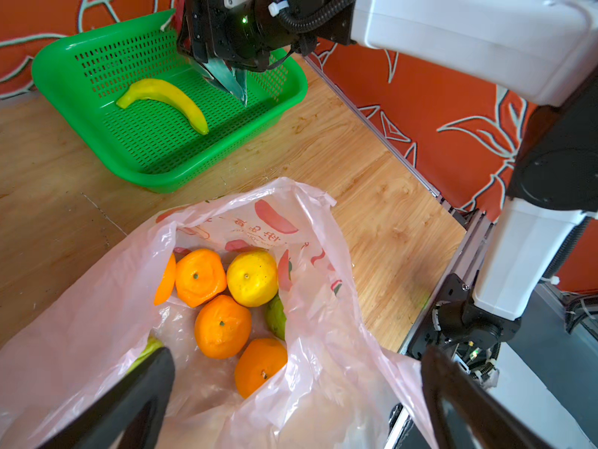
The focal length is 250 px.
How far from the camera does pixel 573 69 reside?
0.616 feet

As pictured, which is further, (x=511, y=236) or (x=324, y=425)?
(x=511, y=236)

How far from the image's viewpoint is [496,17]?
0.193m

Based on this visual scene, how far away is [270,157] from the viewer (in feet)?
1.666

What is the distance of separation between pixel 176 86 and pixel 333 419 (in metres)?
0.524

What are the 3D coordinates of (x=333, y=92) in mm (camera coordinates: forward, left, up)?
(643, -87, 319)

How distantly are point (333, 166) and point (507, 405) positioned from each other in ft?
1.767

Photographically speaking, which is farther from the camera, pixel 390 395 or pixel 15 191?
pixel 15 191

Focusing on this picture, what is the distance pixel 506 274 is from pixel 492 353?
193mm

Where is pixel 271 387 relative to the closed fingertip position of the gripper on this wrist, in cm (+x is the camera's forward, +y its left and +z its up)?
(13.7, 2.3, -9.2)

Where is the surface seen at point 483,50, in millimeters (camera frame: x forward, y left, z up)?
(209, -154, 136)

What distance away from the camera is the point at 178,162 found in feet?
1.435

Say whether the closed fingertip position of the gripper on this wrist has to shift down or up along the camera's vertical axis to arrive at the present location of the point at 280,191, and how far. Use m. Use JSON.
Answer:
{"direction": "up", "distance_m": 0.073}

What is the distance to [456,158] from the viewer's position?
61.8 centimetres

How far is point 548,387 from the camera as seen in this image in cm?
52.8

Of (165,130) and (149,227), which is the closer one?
(149,227)

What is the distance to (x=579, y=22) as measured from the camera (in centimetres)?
17.6

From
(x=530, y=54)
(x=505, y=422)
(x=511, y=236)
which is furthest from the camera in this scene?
(x=511, y=236)

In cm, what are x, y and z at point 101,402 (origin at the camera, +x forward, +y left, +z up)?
(6.8, 5.3, -4.5)

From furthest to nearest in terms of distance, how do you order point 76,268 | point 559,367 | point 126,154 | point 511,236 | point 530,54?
point 559,367
point 126,154
point 76,268
point 511,236
point 530,54

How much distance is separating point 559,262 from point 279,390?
322 mm

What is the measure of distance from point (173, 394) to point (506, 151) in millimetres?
733

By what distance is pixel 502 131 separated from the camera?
1.728 ft

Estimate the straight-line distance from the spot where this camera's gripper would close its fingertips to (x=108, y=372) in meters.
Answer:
0.118

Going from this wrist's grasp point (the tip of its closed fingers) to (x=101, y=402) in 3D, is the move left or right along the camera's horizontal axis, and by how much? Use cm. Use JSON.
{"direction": "left", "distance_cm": 5.1}

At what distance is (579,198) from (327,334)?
0.800ft

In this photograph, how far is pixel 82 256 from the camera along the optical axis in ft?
1.139
